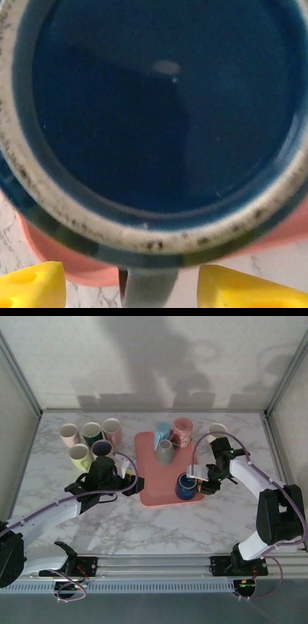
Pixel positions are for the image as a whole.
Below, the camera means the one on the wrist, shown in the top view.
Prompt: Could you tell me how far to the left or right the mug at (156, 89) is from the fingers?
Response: Right 0.5 centimeters.

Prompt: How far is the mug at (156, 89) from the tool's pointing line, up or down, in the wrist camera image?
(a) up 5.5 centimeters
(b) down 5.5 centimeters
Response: (a)

